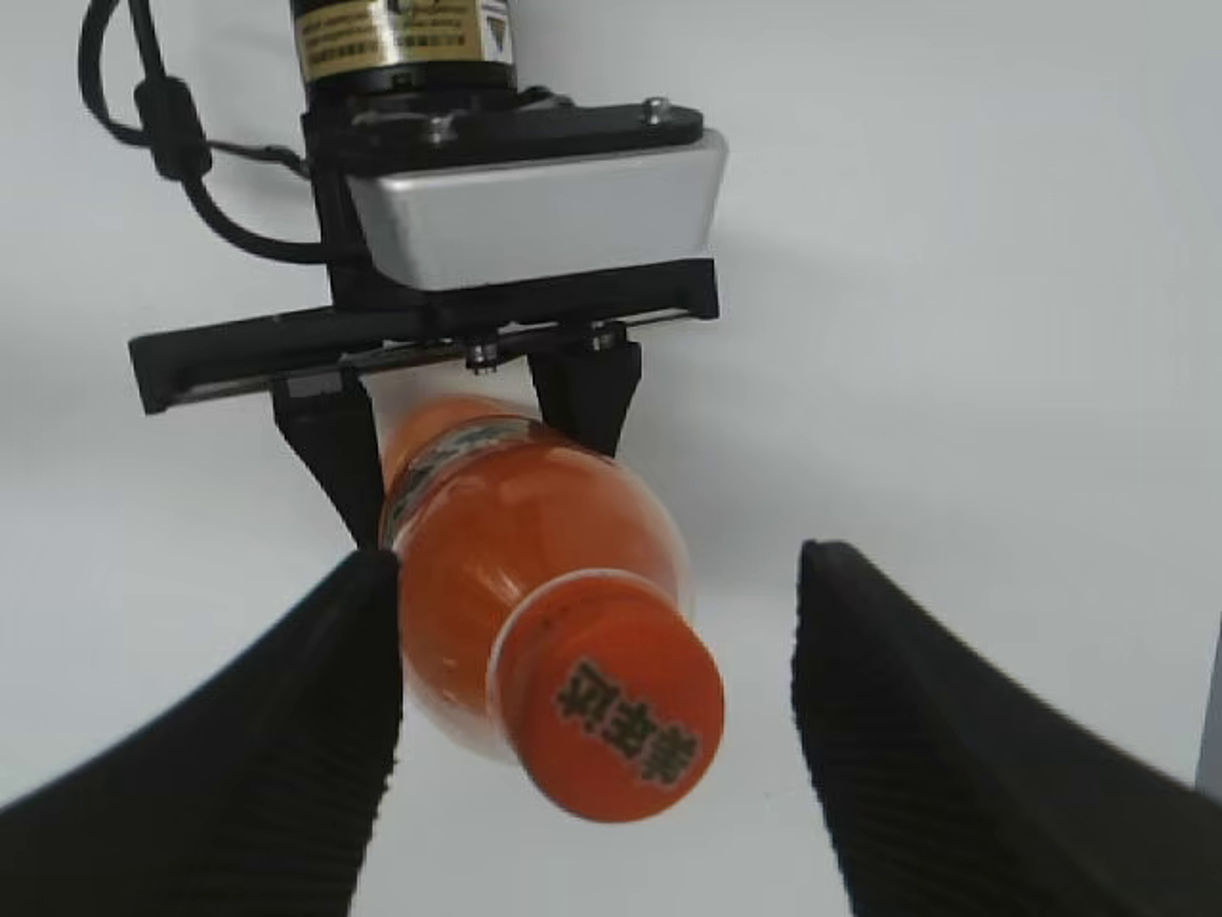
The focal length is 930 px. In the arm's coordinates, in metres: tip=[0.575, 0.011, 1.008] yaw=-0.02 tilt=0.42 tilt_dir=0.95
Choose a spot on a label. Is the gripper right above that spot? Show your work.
Label: pixel (350, 37)
Going straight down, the gripper lands at: (602, 615)
Gap right in the image ≈ -0.029 m
Gap up in the image ≈ 0.108 m
Image right, in the arm's axes = (cos(yaw), sin(yaw)) = (cos(-0.02), sin(-0.02)) = (1.000, -0.020)
Image up, in the arm's axes = (-sin(yaw), cos(yaw)) = (0.020, 1.000)
Move = gap right × image right + gap up × image up = -0.029 × (1.000, -0.020) + 0.108 × (0.020, 1.000) = (-0.027, 0.109) m
New position = tip + move = (0.575, 0.011) + (-0.027, 0.109) = (0.548, 0.120) m
Length of the move = √((-0.027)² + 0.109²) = 0.112 m
Lined up (within 0.02 m)? 0.112 ≥ 0.02, so no
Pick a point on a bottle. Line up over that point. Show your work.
Bottle: pixel (554, 654)
Going straight down, the gripper lands at: (602, 615)
Gap right in the image ≈ -0.007 m
Gap up in the image ≈ -0.004 m
Image right, in the arm's axes = (cos(yaw), sin(yaw)) = (cos(-0.02), sin(-0.02)) = (1.000, -0.020)
Image up, in the arm's axes = (-sin(yaw), cos(yaw)) = (0.020, 1.000)
Move = gap right × image right + gap up × image up = -0.007 × (1.000, -0.020) + (-0.004) × (0.020, 1.000) = (-0.007, -0.004) m
New position = tip + move = (0.575, 0.011) + (-0.007, -0.004) = (0.568, 0.007) m
Length of the move = √((-0.007)² + (-0.004)²) = 0.008 m
Already lined up (within 0.02 m)? 0.008 < 0.02, so yes
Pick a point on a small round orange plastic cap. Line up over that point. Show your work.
Small round orange plastic cap: pixel (608, 686)
Going straight down, the gripper lands at: (602, 615)
Gap right in the image ≈ 0.000 m
Gap up in the image ≈ -0.009 m
Image right, in the arm's axes = (cos(yaw), sin(yaw)) = (cos(-0.02), sin(-0.02)) = (1.000, -0.020)
Image up, in the arm's axes = (-sin(yaw), cos(yaw)) = (0.020, 1.000)
Move = gap right × image right + gap up × image up = 0.000 × (1.000, -0.020) + (-0.009) × (0.020, 1.000) = (0.000, -0.009) m
New position = tip + move = (0.575, 0.011) + (0.000, -0.009) = (0.575, 0.002) m
Length of the move = √(0.000² + (-0.009)²) = 0.009 m
Already lined up (within 0.02 m)? 0.009 < 0.02, so yes
